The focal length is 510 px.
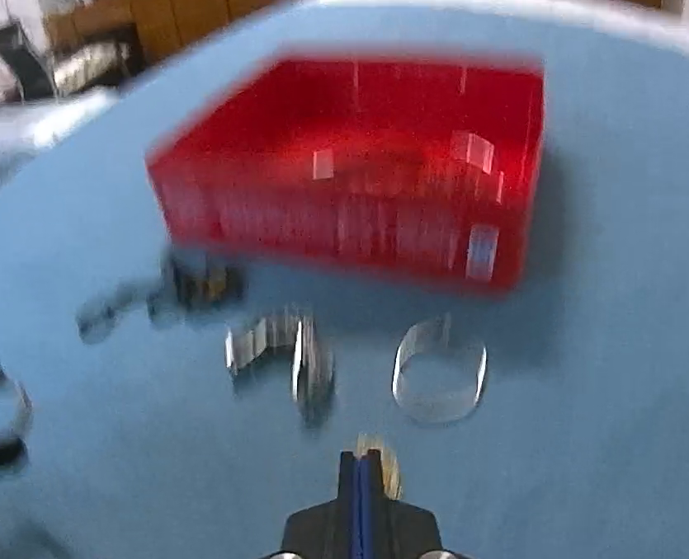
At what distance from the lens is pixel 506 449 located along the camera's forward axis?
8.50 inches

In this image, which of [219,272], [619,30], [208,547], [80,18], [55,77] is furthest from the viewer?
[80,18]

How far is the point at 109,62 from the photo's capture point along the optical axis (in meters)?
2.181

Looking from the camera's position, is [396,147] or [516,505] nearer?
[516,505]

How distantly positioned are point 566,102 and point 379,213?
0.358 m

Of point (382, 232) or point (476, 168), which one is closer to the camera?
point (382, 232)

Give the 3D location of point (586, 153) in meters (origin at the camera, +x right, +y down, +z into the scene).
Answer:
(0.215, -0.118, 0.410)

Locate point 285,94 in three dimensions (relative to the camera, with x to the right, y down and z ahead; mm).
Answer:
(-59, -184, 474)

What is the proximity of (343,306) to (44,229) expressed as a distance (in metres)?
0.311

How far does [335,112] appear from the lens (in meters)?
0.483

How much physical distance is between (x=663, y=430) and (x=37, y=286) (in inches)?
17.10

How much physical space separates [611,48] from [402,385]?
0.736 meters

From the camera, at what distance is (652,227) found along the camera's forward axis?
1.079ft

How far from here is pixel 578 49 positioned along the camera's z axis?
662 mm

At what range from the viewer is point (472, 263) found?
273mm

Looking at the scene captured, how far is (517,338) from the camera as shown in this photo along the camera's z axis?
0.264m

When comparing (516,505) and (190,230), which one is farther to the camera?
(190,230)

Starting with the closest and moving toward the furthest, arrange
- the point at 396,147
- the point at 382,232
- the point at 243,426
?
the point at 243,426, the point at 382,232, the point at 396,147

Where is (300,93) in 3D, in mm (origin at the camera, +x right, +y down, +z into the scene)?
(-44, -187, 483)

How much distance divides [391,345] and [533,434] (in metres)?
0.089

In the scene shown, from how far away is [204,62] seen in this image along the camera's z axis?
728 millimetres

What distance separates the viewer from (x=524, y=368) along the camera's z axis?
24.9cm

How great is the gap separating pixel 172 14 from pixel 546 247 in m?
2.761
